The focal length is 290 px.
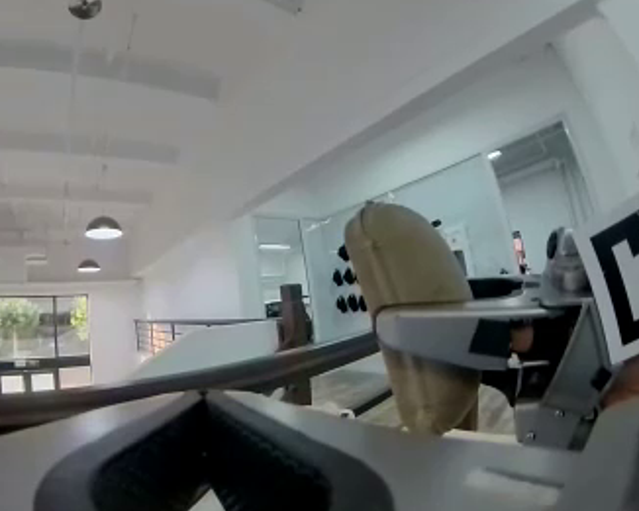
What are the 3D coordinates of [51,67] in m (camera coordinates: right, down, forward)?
(-2.541, -2.029, 1.863)

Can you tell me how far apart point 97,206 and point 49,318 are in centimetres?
307.8

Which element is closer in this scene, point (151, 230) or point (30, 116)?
point (30, 116)

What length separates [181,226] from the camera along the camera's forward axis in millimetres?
4175

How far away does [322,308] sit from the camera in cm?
472.2

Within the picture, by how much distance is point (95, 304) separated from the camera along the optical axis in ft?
17.43

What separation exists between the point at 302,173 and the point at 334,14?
1.36 metres

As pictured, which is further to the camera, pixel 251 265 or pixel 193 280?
pixel 193 280

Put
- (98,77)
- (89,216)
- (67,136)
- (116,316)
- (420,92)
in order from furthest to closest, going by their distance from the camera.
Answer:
(116,316) > (89,216) > (67,136) > (98,77) > (420,92)

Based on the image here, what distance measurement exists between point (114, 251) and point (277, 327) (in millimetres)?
5356

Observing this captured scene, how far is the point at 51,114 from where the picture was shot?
245.6cm

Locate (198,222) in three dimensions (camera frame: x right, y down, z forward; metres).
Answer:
(-1.608, -0.465, 3.780)

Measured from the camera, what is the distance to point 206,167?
3625 millimetres

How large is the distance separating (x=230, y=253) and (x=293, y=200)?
1.45 metres

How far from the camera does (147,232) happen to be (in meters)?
5.30

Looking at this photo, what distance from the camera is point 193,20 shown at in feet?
7.22

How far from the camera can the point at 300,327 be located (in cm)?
271.5

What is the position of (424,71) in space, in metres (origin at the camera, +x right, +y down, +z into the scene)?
(0.706, -1.096, 1.733)

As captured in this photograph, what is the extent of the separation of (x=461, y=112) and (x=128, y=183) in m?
5.20

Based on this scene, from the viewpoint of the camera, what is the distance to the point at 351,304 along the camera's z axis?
4594 mm

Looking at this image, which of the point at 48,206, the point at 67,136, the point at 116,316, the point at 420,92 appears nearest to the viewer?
the point at 420,92

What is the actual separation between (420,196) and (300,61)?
2333 mm

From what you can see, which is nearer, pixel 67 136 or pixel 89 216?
pixel 67 136
